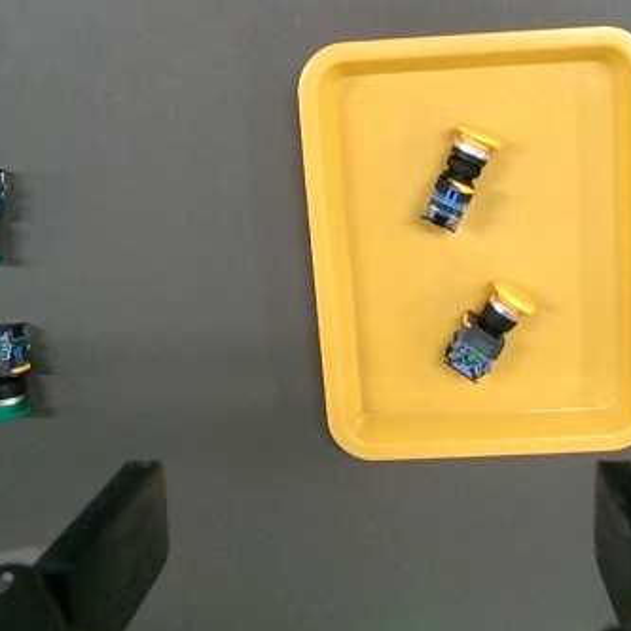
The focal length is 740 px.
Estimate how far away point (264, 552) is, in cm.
65.5
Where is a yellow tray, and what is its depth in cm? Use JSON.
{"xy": [558, 220], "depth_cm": 58.6}
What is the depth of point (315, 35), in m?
0.57
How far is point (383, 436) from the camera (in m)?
0.61
